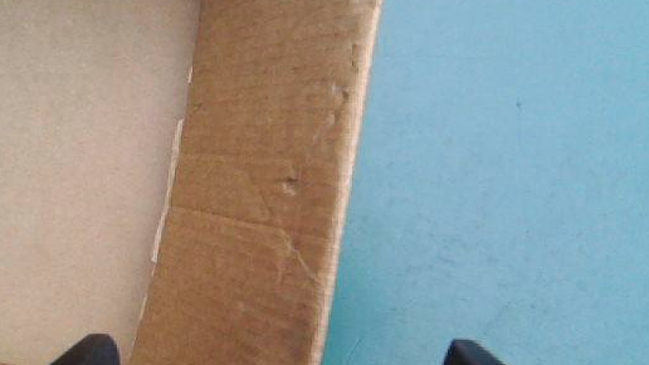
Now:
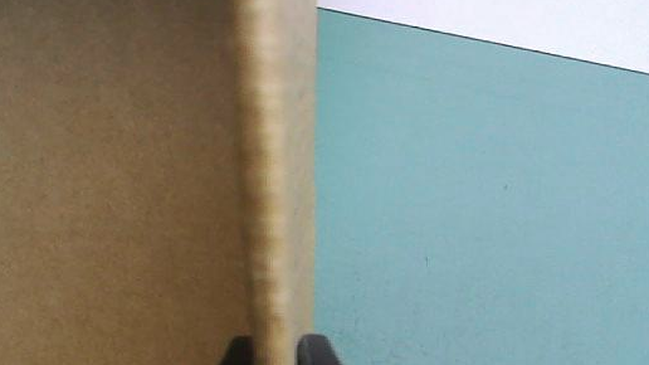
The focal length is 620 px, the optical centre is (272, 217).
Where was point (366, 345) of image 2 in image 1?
[396, 239]
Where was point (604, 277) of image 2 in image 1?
out of view
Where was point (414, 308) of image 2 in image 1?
[480, 184]
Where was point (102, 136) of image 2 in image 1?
out of view
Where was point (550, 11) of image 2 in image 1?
out of view
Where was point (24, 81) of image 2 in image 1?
out of view
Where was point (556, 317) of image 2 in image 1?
out of view
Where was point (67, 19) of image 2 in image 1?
out of view
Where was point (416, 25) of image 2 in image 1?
out of view
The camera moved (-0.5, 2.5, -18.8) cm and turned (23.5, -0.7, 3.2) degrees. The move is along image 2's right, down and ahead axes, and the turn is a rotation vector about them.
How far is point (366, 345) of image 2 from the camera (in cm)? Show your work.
Match in image 1: (396, 239)
Lens distortion: small
Corrected for the turn = (396, 239) rotated by (-23.5, 0.7, -3.2) degrees = (426, 505)
Shift in y = 505 - 345 = 160 px
Pixels from centre = 505 - 217 = 288 px
Depth = (focal length * move down - pixels from centre * move ahead) / shift = (620 * 2.5 - 288 * (-18.8)) / 160 = (1550 - (-5414.4)) / 160 = 6964.4 / 160 = 43.5 cm
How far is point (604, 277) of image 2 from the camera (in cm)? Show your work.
Match in image 1: out of view, so can't triangulate
Estimated depth ≈ 44.6 cm
